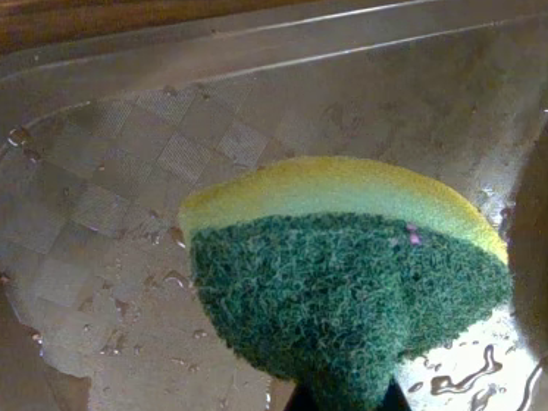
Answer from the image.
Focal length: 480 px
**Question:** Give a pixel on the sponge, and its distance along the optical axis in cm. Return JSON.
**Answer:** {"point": [338, 272], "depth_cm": 7.4}

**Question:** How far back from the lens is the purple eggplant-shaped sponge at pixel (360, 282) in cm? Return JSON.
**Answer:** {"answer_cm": null}

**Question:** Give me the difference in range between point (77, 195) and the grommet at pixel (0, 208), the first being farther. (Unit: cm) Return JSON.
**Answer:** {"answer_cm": null}

